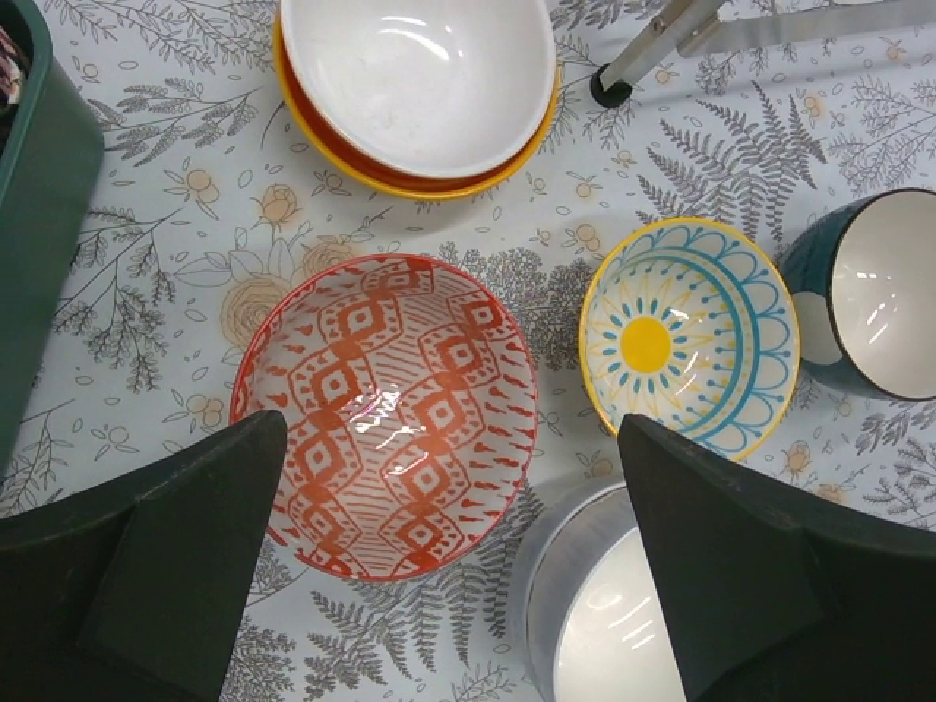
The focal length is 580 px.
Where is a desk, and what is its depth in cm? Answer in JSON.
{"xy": [146, 293], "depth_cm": 26.7}
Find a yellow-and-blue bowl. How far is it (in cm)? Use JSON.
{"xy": [688, 337], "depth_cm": 32.0}
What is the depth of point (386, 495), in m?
0.242
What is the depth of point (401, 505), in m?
0.241
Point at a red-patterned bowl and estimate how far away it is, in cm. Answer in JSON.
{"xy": [383, 417], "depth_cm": 25.1}
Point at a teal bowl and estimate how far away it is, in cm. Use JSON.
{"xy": [878, 293], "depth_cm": 33.3}
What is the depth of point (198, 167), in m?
0.273
